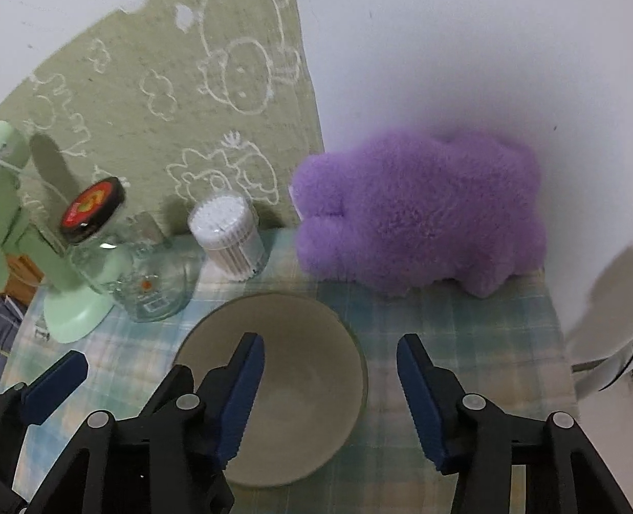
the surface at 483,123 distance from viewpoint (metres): 0.232
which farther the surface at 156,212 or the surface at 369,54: surface at 156,212
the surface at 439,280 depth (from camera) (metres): 0.250
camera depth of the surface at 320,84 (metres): 0.232
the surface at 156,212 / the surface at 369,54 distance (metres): 0.309
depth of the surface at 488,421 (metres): 0.063
